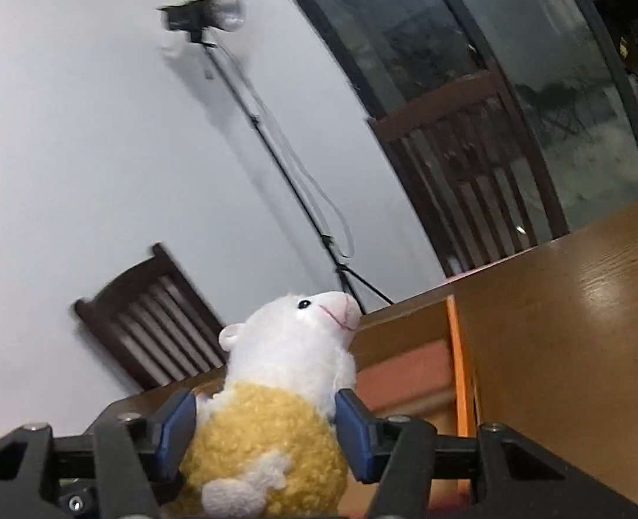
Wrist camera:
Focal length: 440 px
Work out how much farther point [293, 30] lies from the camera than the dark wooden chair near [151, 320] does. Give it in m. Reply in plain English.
Compared with the dark wooden chair near [151, 320], point [293, 30] is farther from the lens by 0.63 metres.
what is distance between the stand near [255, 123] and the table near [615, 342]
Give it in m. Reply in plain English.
The segment joining the stand near [255, 123] and the table near [615, 342] has a length of 1.58 metres.
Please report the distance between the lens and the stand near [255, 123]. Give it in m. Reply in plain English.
The distance between the lens and the stand near [255, 123] is 1.67 metres.
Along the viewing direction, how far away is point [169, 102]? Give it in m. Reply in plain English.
Relative to the camera, point [169, 102] sits at a depth of 1.61 metres.
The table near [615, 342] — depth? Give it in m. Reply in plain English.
From the lens, the table near [615, 342] is about 0.30 metres away.
